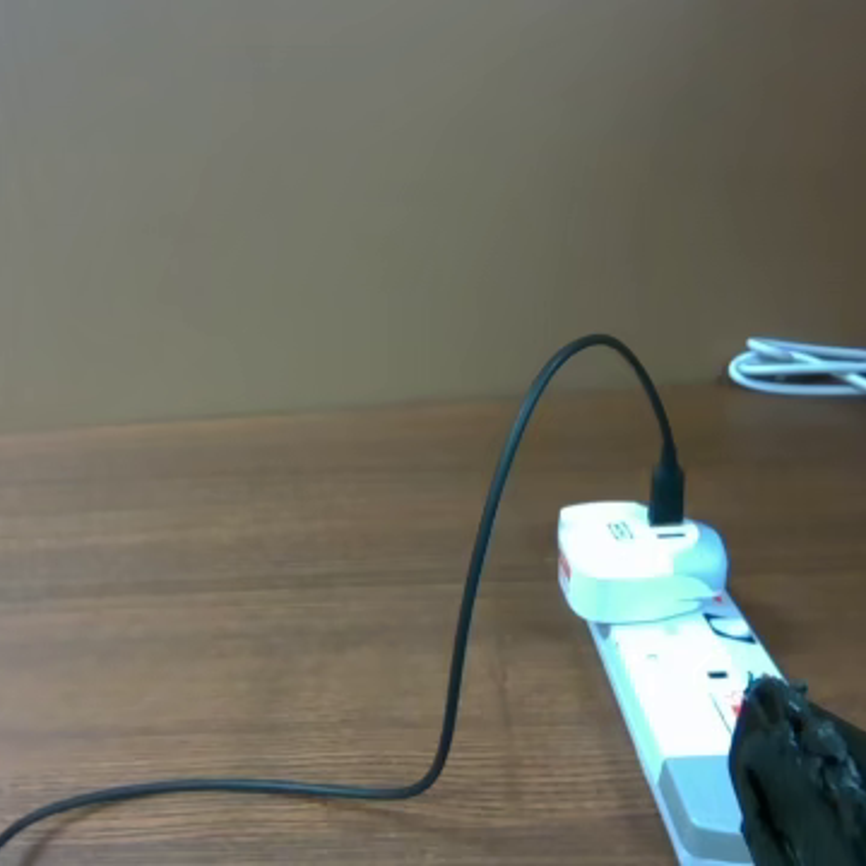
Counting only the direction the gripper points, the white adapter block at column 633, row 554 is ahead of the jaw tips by 8.3 in.
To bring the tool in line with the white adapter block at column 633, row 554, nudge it right.
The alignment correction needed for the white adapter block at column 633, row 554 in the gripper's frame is 4.6 in right and 4.5 in down.
